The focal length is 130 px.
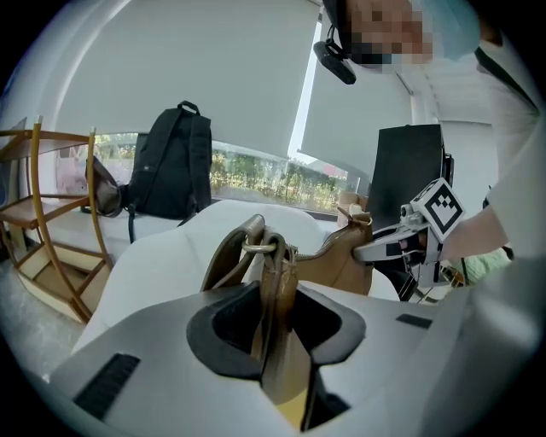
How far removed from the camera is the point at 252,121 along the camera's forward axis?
1.960ft

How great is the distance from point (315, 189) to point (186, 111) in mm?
1081

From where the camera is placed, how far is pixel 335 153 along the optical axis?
0.763 meters

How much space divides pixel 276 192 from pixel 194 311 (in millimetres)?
1066

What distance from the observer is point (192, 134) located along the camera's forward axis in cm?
43.7

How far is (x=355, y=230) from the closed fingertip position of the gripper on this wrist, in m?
0.165

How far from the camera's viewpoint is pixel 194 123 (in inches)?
17.00

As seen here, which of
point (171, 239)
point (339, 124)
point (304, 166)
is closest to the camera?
point (171, 239)

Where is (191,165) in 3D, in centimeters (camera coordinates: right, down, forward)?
(-33.6, -21.3, 44.8)

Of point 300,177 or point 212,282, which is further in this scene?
point 300,177

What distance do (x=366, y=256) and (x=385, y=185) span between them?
0.644 m

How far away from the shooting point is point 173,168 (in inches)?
16.53

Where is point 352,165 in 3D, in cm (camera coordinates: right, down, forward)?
(58.2, -39.3, 83.6)

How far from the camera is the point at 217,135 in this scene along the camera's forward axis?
1.855ft

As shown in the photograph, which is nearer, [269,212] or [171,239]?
[171,239]

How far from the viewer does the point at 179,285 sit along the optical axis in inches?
8.39

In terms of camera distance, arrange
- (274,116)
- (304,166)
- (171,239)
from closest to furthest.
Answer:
(171,239), (274,116), (304,166)

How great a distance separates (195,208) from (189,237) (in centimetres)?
22.7

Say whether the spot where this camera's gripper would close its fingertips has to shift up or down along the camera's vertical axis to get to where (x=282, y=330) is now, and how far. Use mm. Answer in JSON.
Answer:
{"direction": "down", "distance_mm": 38}

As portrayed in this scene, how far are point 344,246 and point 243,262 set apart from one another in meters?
0.166

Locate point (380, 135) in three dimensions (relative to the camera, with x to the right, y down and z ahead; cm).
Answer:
(61.9, -48.2, 54.7)

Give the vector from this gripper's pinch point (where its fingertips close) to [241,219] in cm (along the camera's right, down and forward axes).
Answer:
(-10.4, -4.8, 25.9)

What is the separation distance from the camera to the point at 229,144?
2.011ft

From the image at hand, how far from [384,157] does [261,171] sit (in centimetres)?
83.5

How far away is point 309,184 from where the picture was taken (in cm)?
111.5

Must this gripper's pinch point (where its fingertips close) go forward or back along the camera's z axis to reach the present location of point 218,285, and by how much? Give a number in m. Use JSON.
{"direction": "back", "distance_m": 0.020}

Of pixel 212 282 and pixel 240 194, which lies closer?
pixel 212 282
